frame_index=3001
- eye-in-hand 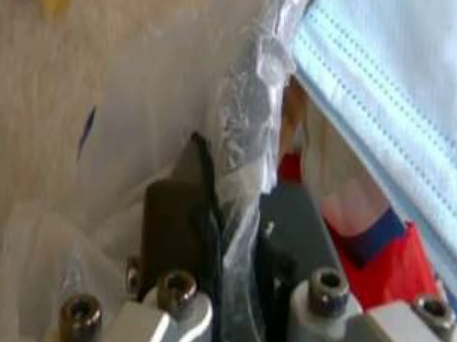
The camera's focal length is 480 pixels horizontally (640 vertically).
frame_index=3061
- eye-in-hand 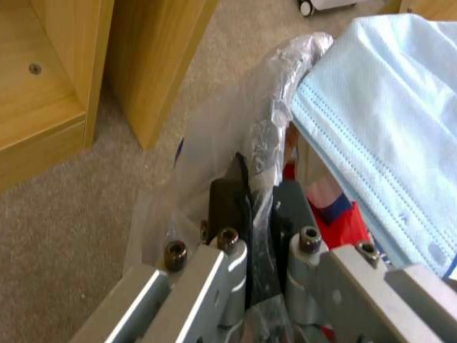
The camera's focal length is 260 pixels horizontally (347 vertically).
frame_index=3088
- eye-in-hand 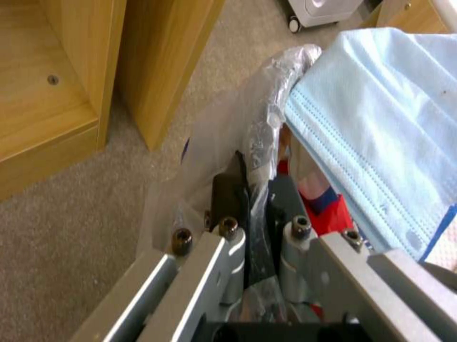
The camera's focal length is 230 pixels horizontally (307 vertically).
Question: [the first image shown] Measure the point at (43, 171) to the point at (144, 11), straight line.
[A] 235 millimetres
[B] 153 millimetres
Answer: A

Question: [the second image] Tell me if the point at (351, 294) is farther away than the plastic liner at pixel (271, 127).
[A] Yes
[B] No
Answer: B

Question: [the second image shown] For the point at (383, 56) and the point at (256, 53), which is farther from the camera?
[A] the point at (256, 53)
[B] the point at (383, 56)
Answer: A

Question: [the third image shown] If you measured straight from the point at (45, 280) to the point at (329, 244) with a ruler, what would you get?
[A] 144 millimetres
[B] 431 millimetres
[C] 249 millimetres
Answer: B

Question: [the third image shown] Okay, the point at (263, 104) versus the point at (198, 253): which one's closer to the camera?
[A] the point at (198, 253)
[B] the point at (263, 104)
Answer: A

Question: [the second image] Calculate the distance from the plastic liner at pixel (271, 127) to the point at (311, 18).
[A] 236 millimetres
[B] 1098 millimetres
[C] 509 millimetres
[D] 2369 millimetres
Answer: B

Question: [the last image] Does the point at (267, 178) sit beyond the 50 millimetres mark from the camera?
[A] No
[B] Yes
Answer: B

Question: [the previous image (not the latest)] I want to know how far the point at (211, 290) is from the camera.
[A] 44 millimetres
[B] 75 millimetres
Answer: B

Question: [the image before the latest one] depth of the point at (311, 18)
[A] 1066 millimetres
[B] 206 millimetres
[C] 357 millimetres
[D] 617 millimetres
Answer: A

